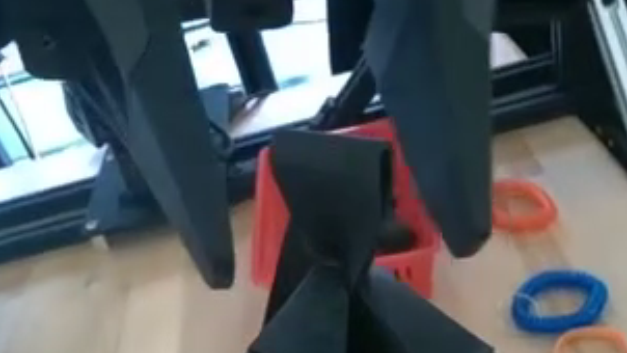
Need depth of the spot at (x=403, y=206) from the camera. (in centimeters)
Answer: 47.8 cm.
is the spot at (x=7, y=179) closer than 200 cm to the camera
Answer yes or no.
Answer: Yes.
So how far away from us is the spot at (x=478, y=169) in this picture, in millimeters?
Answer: 118 mm.
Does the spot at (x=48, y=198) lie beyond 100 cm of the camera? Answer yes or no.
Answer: No.
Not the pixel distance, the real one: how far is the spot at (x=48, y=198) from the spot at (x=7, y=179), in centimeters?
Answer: 10.4 cm.
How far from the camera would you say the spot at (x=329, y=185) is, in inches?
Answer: 4.3 in.
